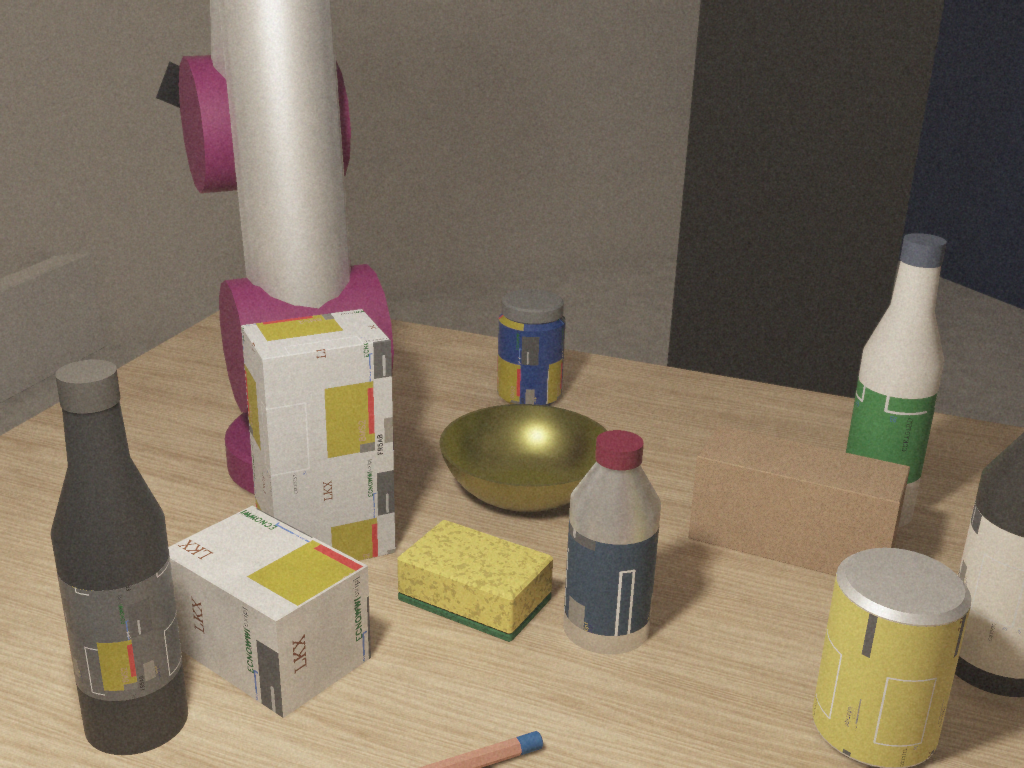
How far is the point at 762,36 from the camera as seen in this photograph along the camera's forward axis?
82.64 inches

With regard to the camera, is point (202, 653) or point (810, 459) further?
point (810, 459)

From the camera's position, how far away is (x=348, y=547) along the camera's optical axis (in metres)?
0.832

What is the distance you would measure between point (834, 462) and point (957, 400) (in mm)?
2520

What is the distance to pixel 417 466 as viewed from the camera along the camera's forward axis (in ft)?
3.197

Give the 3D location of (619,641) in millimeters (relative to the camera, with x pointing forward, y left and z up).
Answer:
(746, -71, -170)

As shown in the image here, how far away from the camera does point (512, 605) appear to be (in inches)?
29.38

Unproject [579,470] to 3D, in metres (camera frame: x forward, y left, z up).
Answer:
(0.951, -0.057, -0.073)

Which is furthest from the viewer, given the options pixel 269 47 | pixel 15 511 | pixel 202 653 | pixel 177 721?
pixel 15 511

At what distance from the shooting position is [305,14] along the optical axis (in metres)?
0.817

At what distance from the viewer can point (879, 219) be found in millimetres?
2152

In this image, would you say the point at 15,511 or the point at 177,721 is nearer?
the point at 177,721

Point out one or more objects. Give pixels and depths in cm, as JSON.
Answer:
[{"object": "box", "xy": [323, 428], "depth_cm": 78.4}, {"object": "sponge", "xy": [475, 579], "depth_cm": 76.1}]

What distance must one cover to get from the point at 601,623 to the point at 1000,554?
0.823ft

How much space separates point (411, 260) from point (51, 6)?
1.307 meters

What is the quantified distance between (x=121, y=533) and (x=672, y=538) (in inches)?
17.22

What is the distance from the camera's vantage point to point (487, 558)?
78.4 cm

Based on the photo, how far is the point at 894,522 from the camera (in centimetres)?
80.4
